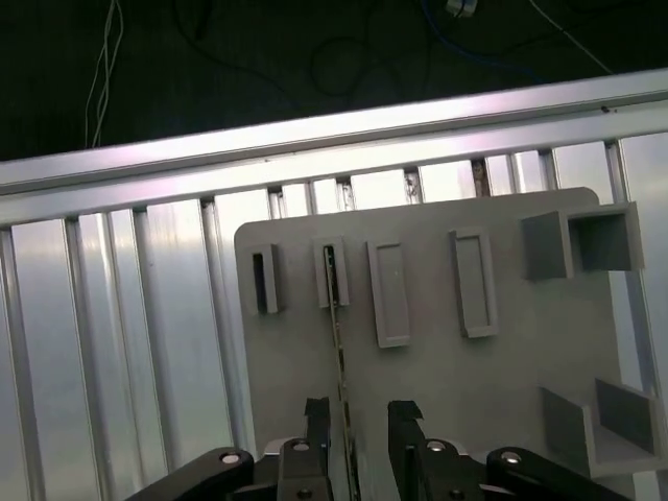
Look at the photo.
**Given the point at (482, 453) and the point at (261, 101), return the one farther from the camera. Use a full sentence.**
Out of the point at (482, 453) and the point at (261, 101), the one further from the camera is the point at (261, 101).

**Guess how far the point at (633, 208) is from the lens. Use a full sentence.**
The distance from the camera to the point at (633, 208) comes out to 194 mm.

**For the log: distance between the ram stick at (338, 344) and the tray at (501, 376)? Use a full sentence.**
Taking depth into account, the ram stick at (338, 344) and the tray at (501, 376) are 93 mm apart.

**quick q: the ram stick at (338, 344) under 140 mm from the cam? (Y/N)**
N

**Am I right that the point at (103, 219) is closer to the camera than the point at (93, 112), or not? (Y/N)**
Y

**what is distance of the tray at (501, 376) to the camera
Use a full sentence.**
The depth of the tray at (501, 376) is 229 mm.

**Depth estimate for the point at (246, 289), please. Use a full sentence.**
The image puts the point at (246, 289) at a depth of 211 mm.

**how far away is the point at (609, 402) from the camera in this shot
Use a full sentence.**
Looking through the camera, the point at (609, 402) is about 219 mm away.

